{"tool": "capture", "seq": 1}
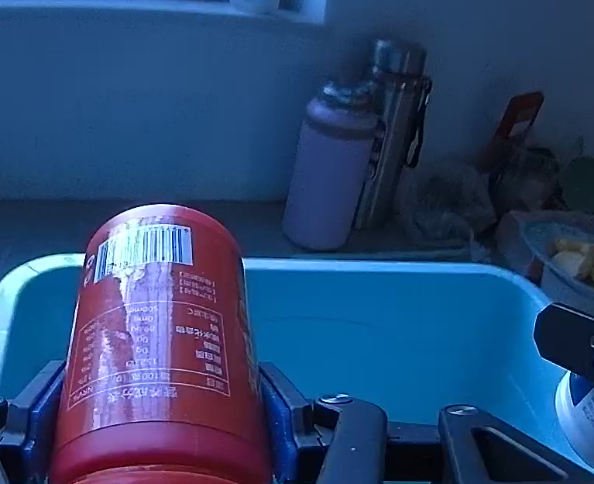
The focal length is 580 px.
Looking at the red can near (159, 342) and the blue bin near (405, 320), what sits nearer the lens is the red can.
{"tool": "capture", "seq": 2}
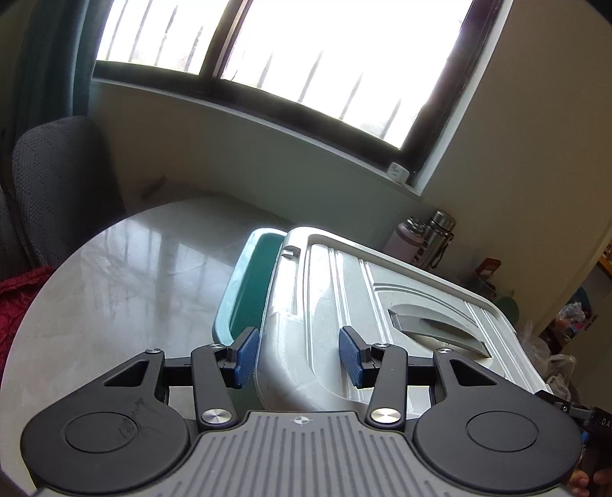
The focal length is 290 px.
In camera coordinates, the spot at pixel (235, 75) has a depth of 78cm.
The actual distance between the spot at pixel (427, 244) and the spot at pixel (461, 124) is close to 34cm.
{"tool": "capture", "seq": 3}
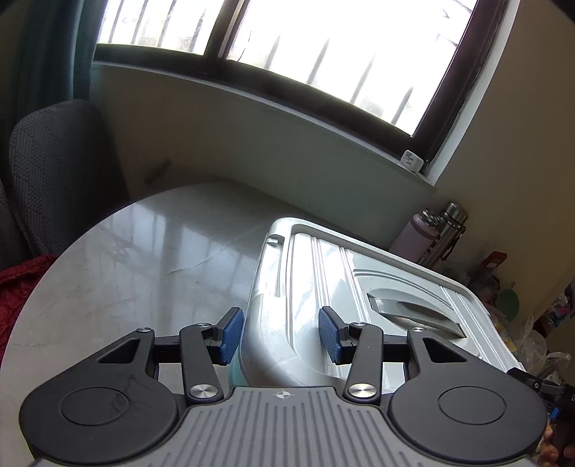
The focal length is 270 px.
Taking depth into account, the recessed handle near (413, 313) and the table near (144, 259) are 41cm apart.
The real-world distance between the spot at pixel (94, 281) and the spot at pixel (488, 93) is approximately 92cm.
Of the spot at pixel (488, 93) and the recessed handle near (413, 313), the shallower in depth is the recessed handle near (413, 313).
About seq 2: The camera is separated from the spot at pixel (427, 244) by 72cm.
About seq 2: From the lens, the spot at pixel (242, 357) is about 10cm away.
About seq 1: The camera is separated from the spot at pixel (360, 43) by 65cm.
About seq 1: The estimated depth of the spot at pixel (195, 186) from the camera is 68cm.
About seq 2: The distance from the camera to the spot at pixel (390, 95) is 76cm.
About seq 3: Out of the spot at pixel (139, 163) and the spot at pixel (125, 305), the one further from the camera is the spot at pixel (139, 163).
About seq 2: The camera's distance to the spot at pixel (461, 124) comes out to 60cm.
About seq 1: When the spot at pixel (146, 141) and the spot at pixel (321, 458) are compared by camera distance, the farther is the spot at pixel (146, 141).
